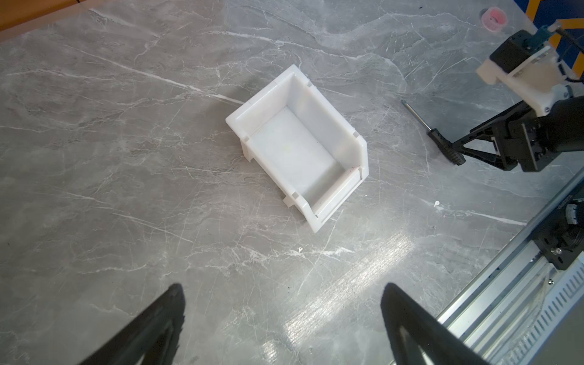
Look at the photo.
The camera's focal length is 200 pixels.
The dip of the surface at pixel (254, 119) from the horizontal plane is 89°.
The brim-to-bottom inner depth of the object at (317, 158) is 7.4 cm.
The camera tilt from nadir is 13°.
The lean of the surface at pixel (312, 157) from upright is 88°.
